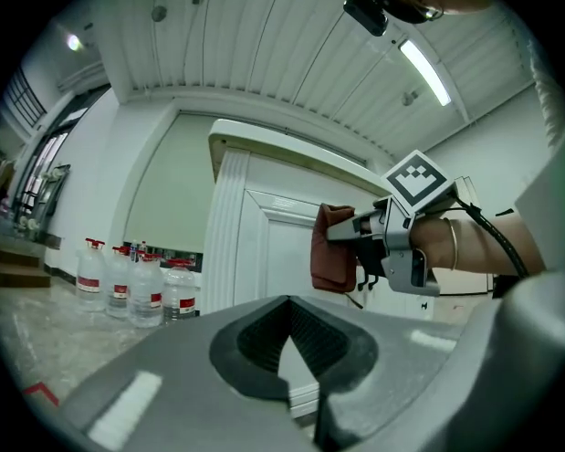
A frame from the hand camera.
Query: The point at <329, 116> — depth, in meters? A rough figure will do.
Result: roughly 1.89 meters
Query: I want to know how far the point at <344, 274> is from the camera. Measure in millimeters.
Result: roughly 196 millimeters
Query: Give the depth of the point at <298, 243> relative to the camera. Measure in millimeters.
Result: roughly 260 millimeters
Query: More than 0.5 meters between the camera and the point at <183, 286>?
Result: yep
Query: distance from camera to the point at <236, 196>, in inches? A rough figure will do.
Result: roughly 9 inches
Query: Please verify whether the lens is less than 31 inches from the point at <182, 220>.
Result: nope
